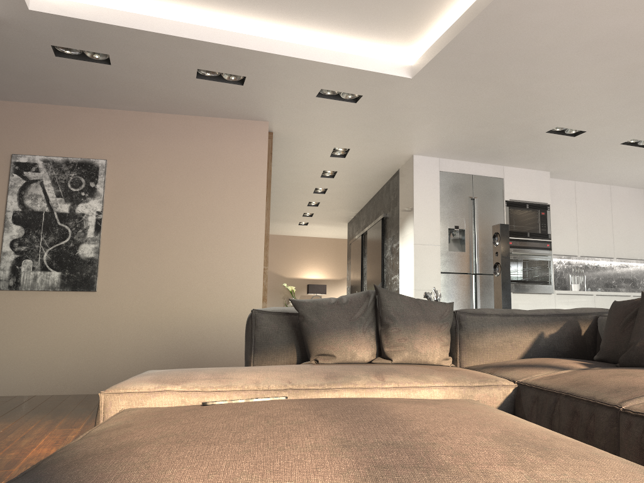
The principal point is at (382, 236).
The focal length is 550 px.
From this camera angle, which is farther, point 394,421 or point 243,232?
point 243,232

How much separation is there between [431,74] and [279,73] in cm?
117

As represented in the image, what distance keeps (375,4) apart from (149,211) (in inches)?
108

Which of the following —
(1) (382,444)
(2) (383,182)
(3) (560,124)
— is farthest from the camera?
(2) (383,182)

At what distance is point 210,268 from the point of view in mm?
4986

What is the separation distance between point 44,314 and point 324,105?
2.96 meters

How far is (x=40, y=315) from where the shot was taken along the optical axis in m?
4.64

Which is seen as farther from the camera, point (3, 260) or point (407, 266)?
point (407, 266)

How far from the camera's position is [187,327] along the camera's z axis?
16.0 ft

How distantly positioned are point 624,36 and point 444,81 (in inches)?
52.0

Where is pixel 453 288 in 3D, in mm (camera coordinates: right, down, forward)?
(805, 602, 6287)

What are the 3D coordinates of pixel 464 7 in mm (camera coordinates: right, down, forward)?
(546, -1521, 3689)

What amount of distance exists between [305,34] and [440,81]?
111cm

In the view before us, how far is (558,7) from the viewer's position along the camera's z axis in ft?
11.0

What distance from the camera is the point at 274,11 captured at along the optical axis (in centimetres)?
375

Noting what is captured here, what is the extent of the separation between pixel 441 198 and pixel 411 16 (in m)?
2.86

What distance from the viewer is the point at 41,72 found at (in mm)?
4254

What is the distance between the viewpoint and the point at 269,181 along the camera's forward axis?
5.50m

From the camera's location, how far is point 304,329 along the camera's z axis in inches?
104

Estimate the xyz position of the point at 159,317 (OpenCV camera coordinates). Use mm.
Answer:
(-1955, 711, 4838)

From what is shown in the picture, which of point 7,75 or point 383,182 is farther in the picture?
point 383,182

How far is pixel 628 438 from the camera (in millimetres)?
1497

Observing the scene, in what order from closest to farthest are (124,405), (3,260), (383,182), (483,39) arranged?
(124,405) < (483,39) < (3,260) < (383,182)
